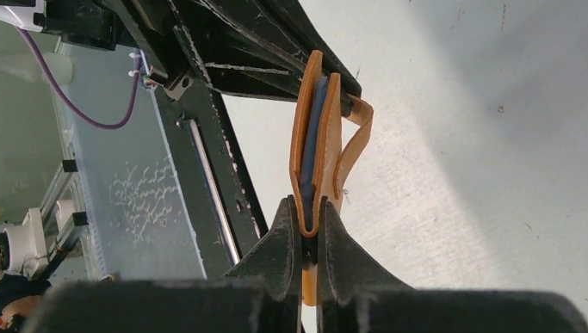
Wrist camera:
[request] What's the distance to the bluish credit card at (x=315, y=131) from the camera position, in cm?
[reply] The depth is 13.3 centimetres.
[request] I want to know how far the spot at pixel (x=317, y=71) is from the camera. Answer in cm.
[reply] Its depth is about 14.6 centimetres.
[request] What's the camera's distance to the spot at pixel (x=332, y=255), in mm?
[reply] Somewhere near 90 millimetres.
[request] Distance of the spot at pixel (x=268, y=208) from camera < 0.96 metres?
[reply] yes
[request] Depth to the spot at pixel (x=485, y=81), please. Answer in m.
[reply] I'd say 0.232 metres.
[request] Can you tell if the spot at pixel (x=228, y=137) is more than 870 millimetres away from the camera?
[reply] no
